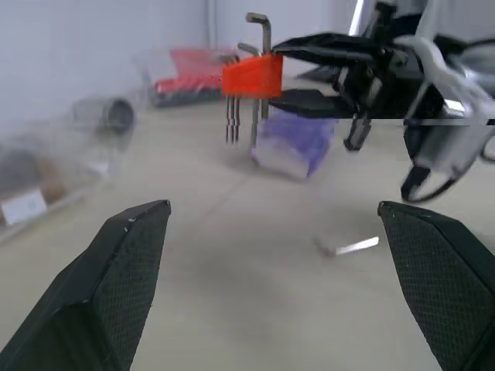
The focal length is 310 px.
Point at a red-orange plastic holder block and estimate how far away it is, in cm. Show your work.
Location: (255, 77)
Edge pixels: (223, 76), (281, 76)
Apparent size = 281 − 223 = 58 px
Actual size ≈ 4.1 cm
Distance from the camera = focal length × actual size ÷ apparent size = 310 × 4.1 ÷ 58 = 21.9 cm
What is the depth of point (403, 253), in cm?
8.7
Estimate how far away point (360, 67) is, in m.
0.215
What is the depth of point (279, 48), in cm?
20.1
